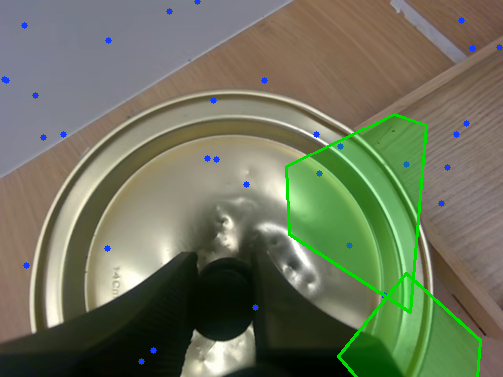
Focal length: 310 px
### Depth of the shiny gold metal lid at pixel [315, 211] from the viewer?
14.0cm.

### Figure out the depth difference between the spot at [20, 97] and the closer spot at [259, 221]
15.6cm.

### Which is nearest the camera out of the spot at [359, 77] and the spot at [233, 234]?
The spot at [233, 234].

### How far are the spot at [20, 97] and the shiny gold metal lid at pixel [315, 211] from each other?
31.8cm.

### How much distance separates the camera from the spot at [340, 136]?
13.5cm.

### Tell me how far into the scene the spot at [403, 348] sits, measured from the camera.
12.8cm.

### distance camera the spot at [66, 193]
13.6cm.

